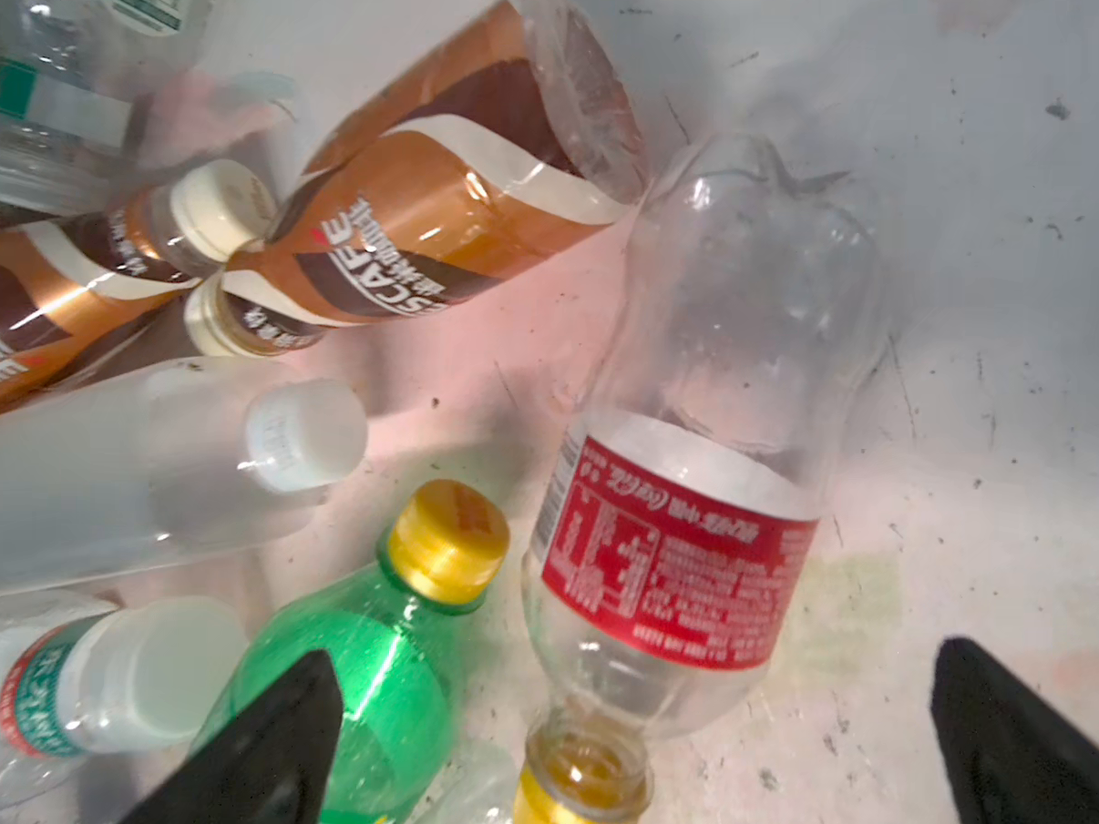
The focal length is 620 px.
(1) Which way should a virtual pan shift the view, left or right, so that the white-labelled bottle near (174, 464) drifts toward the edge?
1. left
2. right
Solution: 2. right
(2) Sliding the white-labelled bottle near (174, 464) straight sideways out of the frame, which way is the longer trip, right or left?
1. right
2. left
Solution: 1. right
